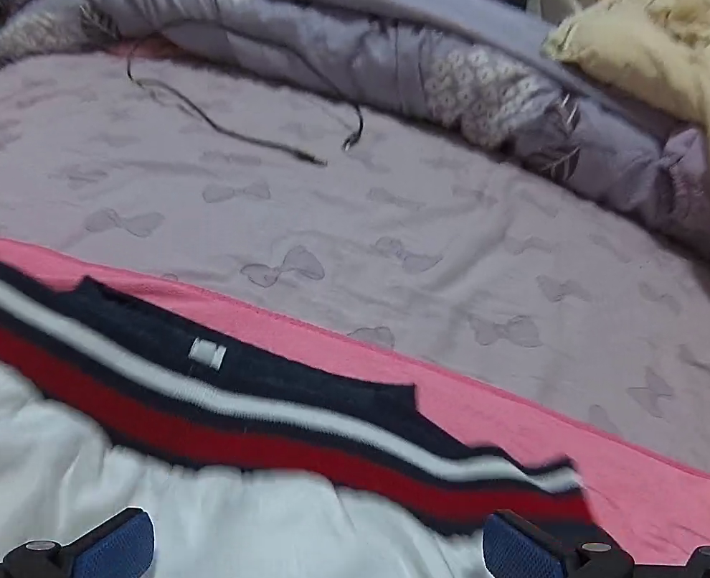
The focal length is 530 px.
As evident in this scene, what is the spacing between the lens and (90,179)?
1.338 ft

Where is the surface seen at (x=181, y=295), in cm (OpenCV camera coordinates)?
(-10.1, 0.2, 30.4)

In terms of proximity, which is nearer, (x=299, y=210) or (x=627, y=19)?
(x=299, y=210)

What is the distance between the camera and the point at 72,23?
72.4 cm

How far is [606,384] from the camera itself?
13.40 inches

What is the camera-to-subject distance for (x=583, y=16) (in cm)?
67.9

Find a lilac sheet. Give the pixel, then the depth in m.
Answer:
(381, 195), 0.485 m

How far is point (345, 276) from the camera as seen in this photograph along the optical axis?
0.363 meters

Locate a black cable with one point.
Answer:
[226, 131]

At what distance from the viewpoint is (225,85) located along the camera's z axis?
2.238ft

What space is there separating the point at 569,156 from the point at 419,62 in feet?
0.719

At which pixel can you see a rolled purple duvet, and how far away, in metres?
(346, 14), 0.664 metres

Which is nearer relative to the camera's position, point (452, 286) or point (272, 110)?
point (452, 286)

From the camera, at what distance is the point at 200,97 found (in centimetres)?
62.4

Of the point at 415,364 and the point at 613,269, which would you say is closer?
the point at 415,364

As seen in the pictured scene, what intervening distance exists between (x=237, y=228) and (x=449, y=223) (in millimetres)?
188

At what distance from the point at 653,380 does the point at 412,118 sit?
1.556 ft

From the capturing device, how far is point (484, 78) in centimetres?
62.1

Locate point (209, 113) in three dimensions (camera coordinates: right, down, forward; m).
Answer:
(-0.162, -0.207, 0.580)

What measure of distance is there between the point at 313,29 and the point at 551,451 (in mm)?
611
